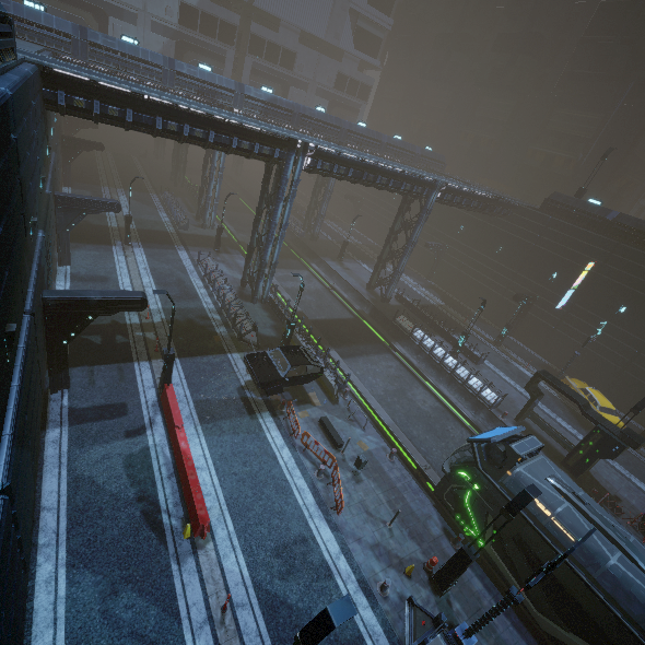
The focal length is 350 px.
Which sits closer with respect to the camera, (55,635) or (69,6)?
(55,635)

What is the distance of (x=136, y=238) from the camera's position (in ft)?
98.4

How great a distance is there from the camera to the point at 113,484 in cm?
1280

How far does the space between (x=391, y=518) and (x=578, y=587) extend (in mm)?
6389

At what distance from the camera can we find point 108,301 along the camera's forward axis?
1394 cm

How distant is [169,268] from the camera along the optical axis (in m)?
27.5

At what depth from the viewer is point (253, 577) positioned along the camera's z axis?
11.8 metres

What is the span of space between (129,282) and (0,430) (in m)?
19.2

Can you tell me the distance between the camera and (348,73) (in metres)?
59.3

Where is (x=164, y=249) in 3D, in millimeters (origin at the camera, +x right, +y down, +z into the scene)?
(-13812, -6377, 29905)

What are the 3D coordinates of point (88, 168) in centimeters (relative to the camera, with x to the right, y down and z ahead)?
(-2913, -1910, 4193)

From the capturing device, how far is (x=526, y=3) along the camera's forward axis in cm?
4543

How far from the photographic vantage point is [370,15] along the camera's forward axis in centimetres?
5567

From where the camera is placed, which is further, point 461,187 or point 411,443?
point 461,187

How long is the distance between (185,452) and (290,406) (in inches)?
220

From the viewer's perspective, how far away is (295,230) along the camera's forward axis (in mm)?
45226

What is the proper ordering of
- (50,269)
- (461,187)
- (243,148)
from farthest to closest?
(461,187), (243,148), (50,269)

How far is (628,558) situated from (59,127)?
46818mm

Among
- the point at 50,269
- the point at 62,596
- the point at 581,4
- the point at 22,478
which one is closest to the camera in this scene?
the point at 22,478

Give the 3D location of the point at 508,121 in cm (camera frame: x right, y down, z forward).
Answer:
(2703, -2925, 5094)

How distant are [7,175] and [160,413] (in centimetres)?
1164

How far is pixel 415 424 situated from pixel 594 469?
11367mm
